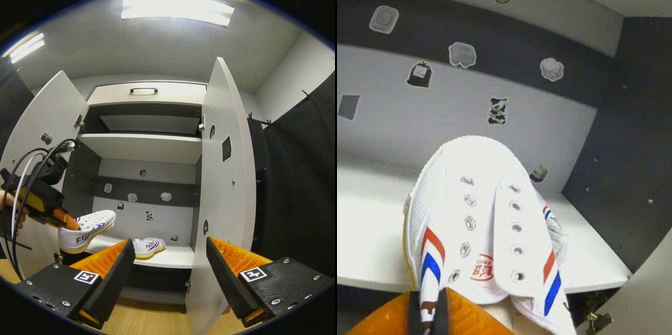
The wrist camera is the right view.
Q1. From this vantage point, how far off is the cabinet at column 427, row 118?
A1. About 0.432 m

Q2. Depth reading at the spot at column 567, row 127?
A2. About 0.532 m

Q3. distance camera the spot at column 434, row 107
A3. About 0.427 m

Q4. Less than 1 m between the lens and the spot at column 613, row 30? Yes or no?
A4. Yes

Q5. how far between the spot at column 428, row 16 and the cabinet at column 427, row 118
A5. About 0.180 m

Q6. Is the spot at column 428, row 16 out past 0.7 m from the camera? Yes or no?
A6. No

